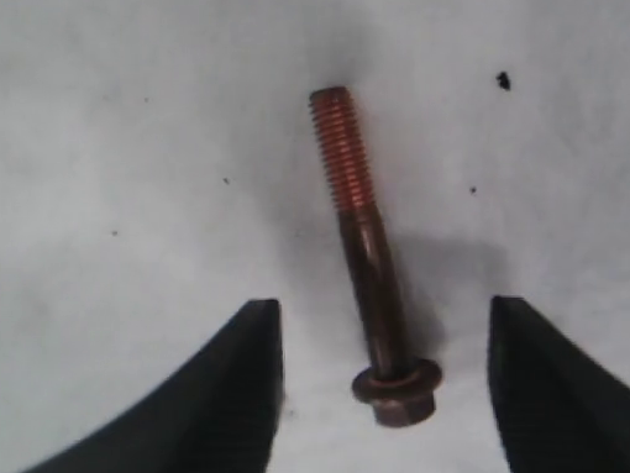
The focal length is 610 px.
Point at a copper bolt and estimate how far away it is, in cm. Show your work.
Pixel: (367, 253)
Edge pixels: (312, 122), (411, 424)
Span in pixels = √((411 − 312)² + (424 − 122)²) = 318 px
Physical span ≈ 7.2 cm
Distance = focal length × physical span ÷ span in pixels = 610 × 7.2 ÷ 318 = 13.8 cm
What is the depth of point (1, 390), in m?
0.172
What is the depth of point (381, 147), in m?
0.139
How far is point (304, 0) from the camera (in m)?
0.134
